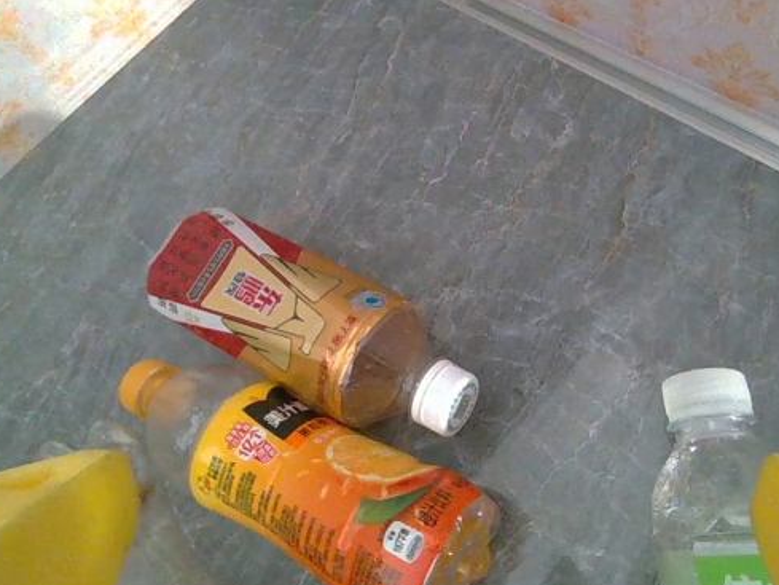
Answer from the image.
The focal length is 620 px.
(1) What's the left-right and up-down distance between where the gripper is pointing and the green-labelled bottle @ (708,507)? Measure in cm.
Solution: Right: 9.0 centimetres, then down: 10.0 centimetres.
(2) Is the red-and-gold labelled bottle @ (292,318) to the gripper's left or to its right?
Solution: Left.
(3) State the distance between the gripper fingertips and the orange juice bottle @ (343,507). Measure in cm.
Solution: Approximately 16.5 centimetres.
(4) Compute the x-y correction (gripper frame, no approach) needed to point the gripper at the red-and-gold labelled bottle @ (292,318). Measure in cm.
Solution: Left: 6.9 centimetres, then down: 8.1 centimetres.
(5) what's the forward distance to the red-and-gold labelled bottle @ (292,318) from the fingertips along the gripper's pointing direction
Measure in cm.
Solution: Approximately 17.3 centimetres.
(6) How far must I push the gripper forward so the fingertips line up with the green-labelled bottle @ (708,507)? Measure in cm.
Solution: Approximately 8.2 centimetres.
